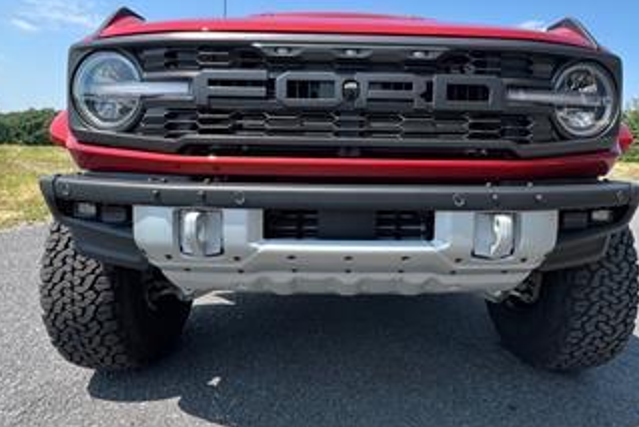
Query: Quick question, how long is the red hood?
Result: I make the red hood about 5.4 ft.
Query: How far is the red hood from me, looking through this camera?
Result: The camera is 5.2 ft from the red hood.
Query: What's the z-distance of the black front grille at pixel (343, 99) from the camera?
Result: Roughly 4.9 ft.
